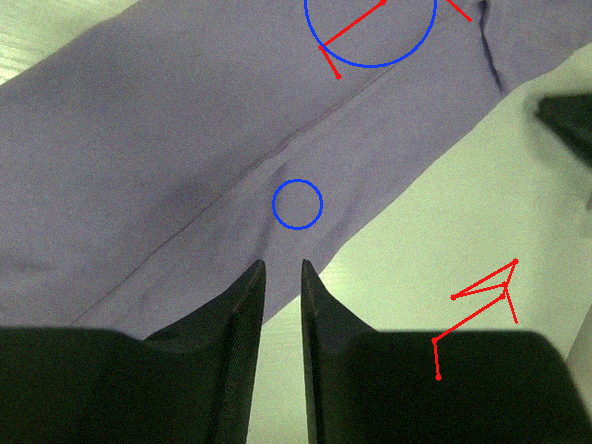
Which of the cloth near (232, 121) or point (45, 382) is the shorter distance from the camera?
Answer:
Point (45, 382).
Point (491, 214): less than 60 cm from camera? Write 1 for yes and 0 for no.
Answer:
1
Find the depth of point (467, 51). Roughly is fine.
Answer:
31 cm.
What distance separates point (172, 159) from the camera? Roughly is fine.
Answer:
22 cm.
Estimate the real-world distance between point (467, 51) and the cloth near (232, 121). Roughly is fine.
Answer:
22 cm.
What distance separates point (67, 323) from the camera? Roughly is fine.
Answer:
22 cm.
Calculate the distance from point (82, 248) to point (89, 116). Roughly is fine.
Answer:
8 cm.
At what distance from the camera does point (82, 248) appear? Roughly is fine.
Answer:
21 cm.
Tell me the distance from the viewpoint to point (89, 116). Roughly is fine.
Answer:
19 cm.
